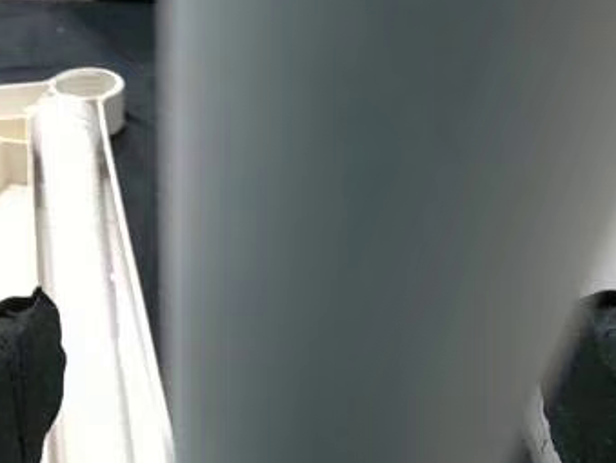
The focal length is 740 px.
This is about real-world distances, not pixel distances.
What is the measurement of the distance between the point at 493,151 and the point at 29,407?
6.3 centimetres

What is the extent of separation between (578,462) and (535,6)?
55 mm

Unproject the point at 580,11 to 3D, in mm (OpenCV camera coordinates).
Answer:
(26, -21, 75)

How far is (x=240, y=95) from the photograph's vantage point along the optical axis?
0.241 feet

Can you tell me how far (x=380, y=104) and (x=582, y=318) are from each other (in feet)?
0.14

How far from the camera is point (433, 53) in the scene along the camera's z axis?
0.07 metres

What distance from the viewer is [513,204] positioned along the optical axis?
79mm

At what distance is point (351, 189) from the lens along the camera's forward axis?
7.4 centimetres

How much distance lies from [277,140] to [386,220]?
0.01 m

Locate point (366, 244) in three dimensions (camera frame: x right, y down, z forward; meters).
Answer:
(0.006, 0.001, 0.077)

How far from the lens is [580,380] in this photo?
93 mm

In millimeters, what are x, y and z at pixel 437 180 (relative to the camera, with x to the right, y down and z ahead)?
(12, -5, 74)

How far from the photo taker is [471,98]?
7.0cm

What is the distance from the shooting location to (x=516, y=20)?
6.8cm

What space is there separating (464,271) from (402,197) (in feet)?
0.04

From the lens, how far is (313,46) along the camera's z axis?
2.65 inches

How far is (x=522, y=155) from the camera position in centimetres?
7.6
